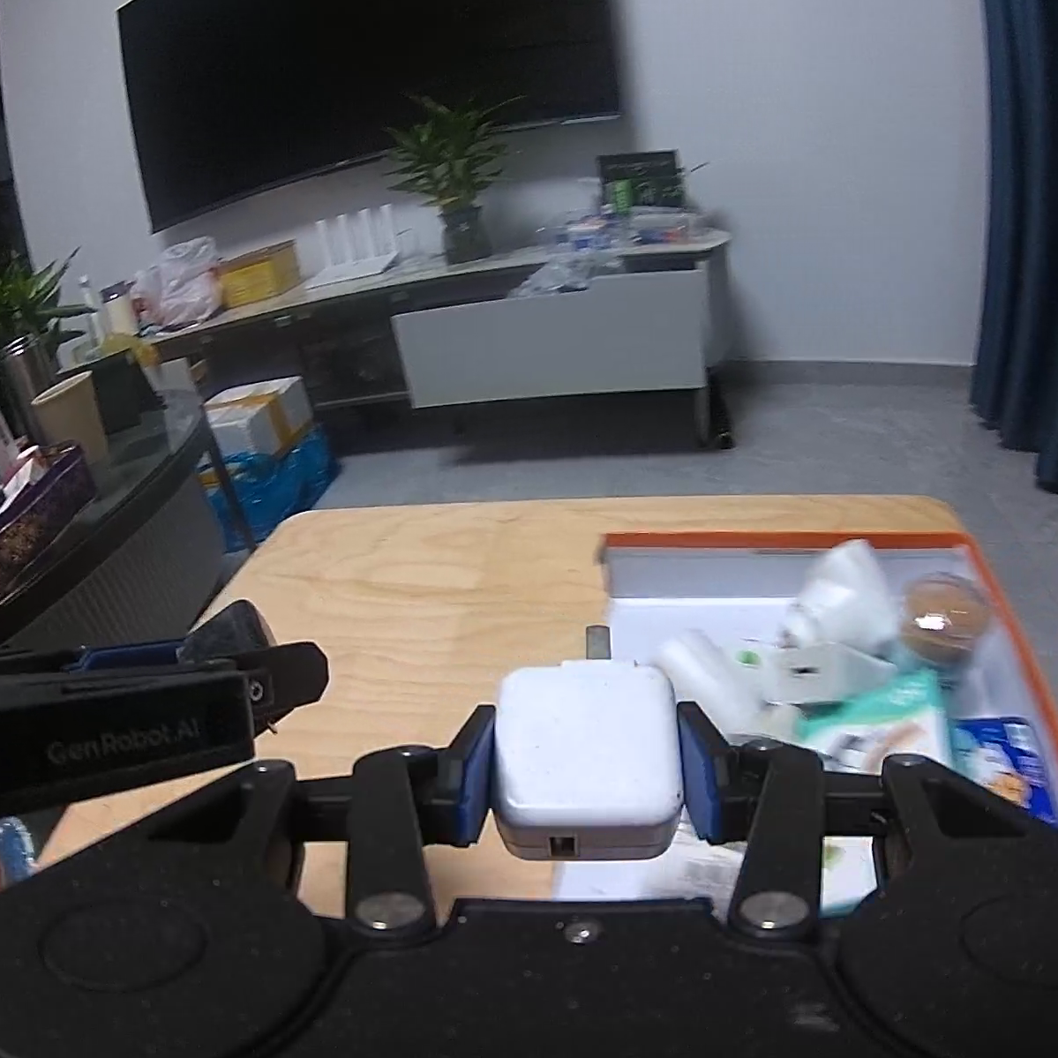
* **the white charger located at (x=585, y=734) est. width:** 3.3 cm
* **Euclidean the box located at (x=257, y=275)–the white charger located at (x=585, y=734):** 172.5 cm
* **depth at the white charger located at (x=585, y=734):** 11.7 cm
